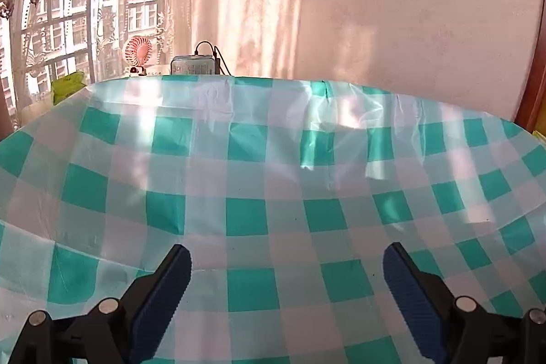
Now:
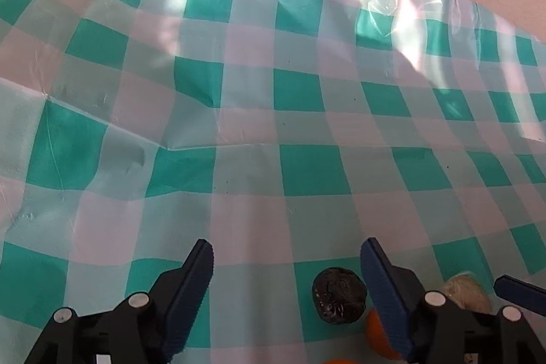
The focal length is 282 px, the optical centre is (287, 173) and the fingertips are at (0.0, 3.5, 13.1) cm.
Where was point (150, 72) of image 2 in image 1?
[126, 209]
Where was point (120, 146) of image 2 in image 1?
[109, 272]
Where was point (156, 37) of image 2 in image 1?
[130, 174]
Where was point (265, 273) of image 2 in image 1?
out of view
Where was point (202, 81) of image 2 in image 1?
[169, 212]
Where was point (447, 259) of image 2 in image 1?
[357, 357]
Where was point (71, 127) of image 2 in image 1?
[73, 263]
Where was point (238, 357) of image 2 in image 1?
out of view
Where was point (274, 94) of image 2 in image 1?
[227, 222]
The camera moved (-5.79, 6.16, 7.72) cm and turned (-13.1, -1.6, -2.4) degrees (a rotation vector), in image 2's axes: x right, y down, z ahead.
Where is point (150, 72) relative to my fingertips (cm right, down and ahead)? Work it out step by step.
Same point in image 1: (126, 209)
Lens distortion: too large to triangulate
Depth ≈ 22.8 cm
Right of the camera ≈ -12.8 cm
Down from the camera ≈ -9.5 cm
From the fingertips = (right, down, depth) − fingertips = (-12.8, -9.5, 22.8) − (0.0, 3.5, 13.1) = (-12.8, -13.0, 9.7) cm
Would closing now pinch that exact spot? no
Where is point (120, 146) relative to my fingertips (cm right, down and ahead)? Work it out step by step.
Same point in image 1: (109, 272)
Lens distortion: too large to triangulate
Depth ≈ 19.3 cm
Right of the camera ≈ -13.2 cm
Down from the camera ≈ -2.2 cm
From the fingertips = (right, down, depth) − fingertips = (-13.2, -2.2, 19.3) − (0.0, 3.5, 13.1) = (-13.2, -5.7, 6.2) cm
Would closing now pinch that exact spot? no
